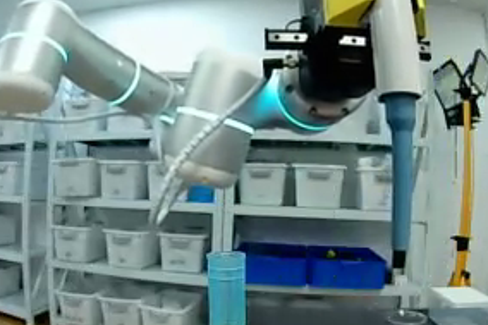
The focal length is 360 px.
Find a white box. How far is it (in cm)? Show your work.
Location: (317, 181)
Edge pixels: (296, 185), (341, 185)
Span in pixels = 341 - 296 = 45 px
True span ≈ 24.6 cm
Depth = focal length · true span / span in pixels = 360 · 24.6 / 45 = 196.8 cm
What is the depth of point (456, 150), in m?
2.242
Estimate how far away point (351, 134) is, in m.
1.880
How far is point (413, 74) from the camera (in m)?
0.153
